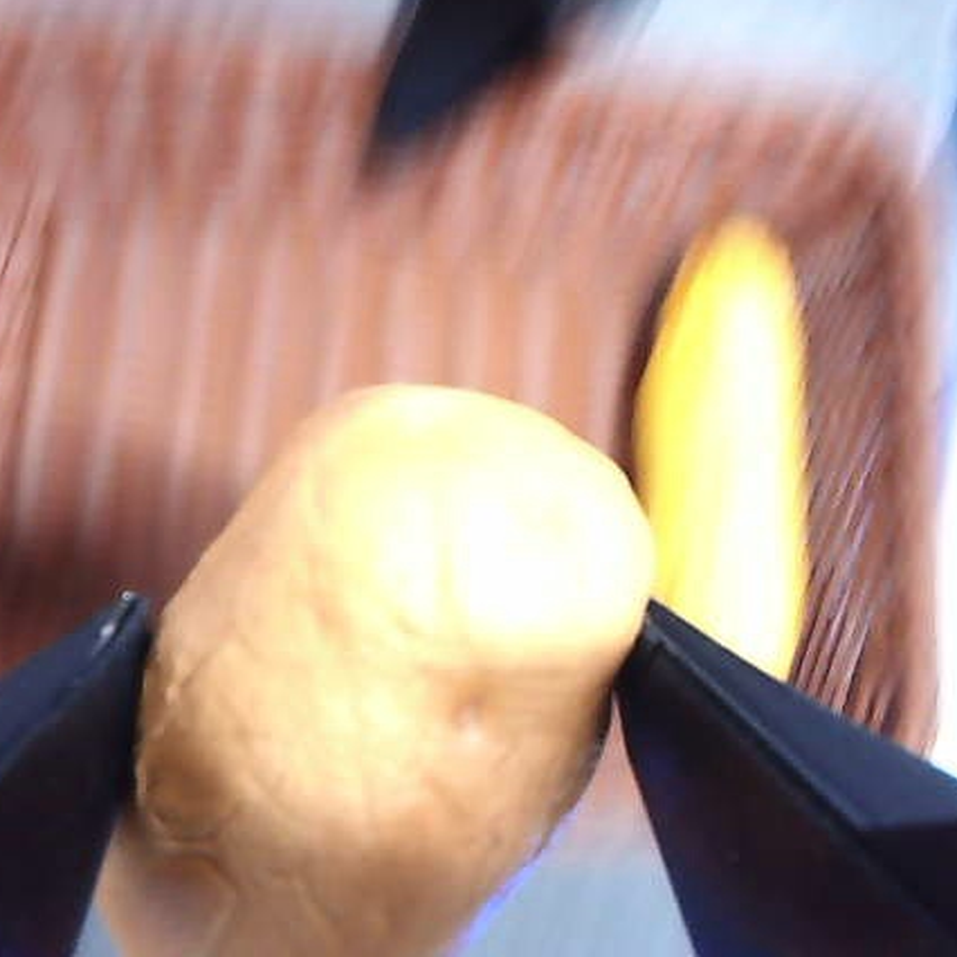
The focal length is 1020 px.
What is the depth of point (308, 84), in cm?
31.1
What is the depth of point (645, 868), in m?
0.336
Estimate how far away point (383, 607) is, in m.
0.099
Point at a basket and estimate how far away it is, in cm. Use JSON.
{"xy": [207, 329], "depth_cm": 34.2}
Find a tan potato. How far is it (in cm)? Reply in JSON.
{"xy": [396, 666], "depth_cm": 9.9}
